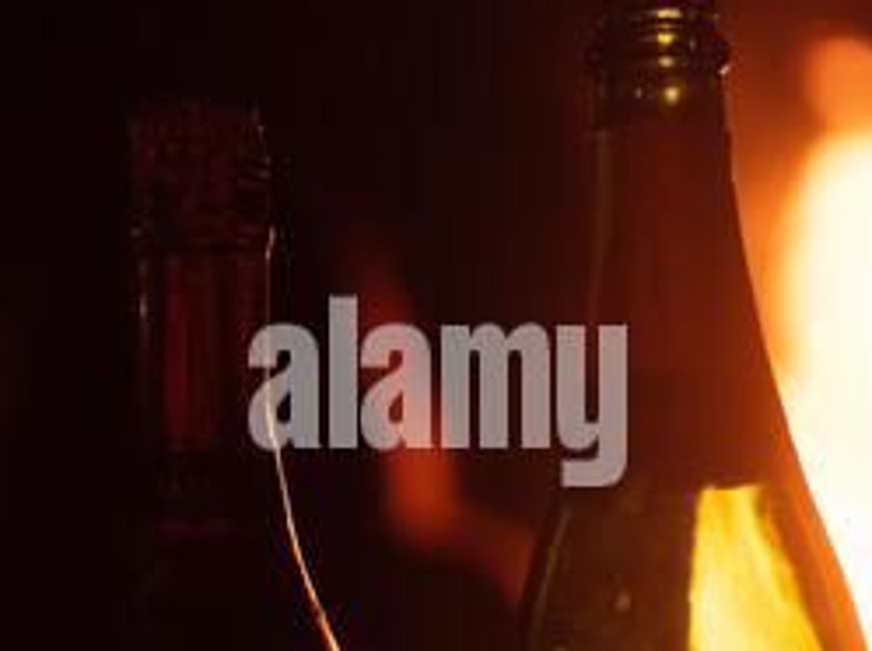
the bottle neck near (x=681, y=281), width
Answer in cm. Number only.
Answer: 3.5
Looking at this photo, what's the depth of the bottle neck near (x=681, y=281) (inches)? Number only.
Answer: 31.3
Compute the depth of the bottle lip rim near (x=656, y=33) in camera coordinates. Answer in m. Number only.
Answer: 0.771
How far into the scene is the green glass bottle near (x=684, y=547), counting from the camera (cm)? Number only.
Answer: 80.6
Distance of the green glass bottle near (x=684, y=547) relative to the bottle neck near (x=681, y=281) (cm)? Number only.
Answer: 6.1
